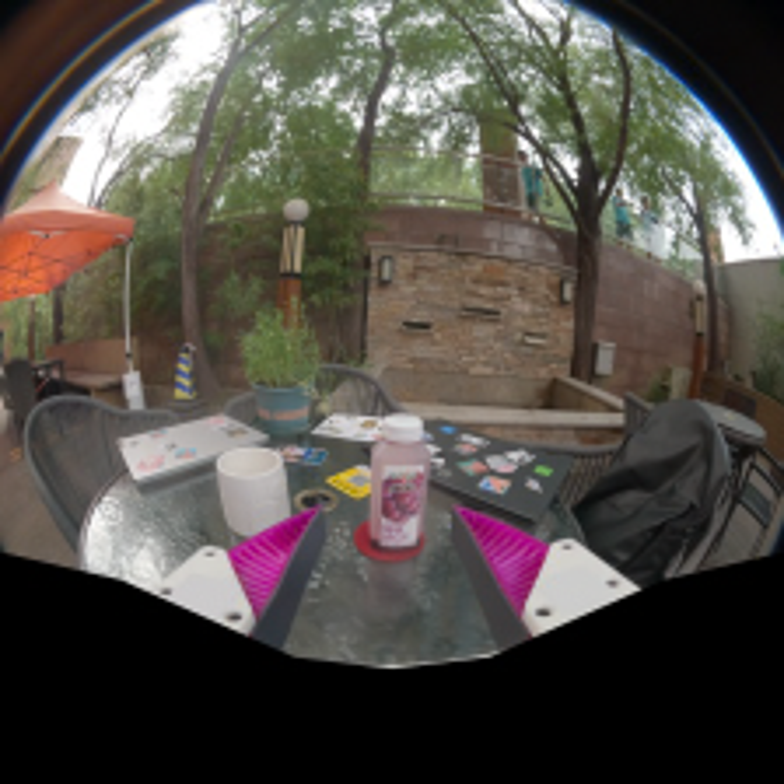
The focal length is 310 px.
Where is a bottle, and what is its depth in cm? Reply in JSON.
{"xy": [400, 460], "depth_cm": 30.4}
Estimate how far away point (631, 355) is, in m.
2.99
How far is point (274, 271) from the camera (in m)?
2.71
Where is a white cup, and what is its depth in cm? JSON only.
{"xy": [250, 484], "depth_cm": 31.3}
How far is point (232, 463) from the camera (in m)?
0.36
